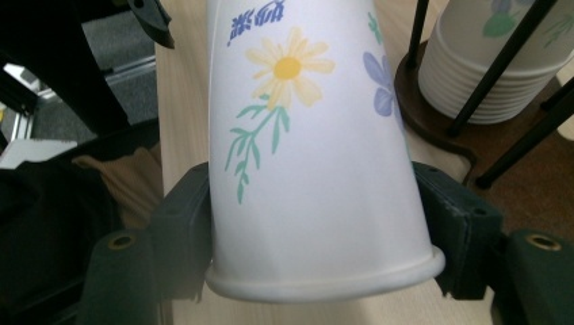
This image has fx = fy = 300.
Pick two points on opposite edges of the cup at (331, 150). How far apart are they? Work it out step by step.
True size ≈ 4.2 cm
Opposite edges: (210, 150), (406, 150)
Apparent size = 406 − 210 = 196 px
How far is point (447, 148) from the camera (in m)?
0.194
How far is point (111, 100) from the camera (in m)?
0.445
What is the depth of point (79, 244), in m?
0.245
